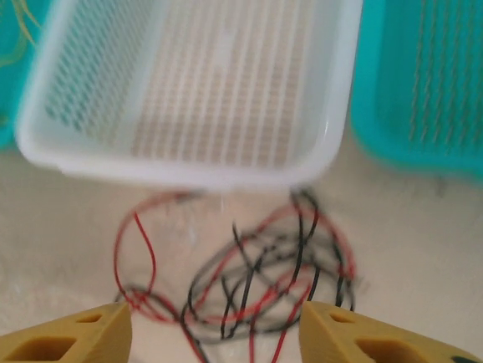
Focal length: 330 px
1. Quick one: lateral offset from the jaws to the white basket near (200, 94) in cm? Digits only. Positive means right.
-1.9
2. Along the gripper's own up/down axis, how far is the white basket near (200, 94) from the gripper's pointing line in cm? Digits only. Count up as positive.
+1.4
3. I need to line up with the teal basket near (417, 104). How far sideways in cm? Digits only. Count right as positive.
+17.1
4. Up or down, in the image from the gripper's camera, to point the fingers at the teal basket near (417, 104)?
up
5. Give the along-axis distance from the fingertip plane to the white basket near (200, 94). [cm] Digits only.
29.3
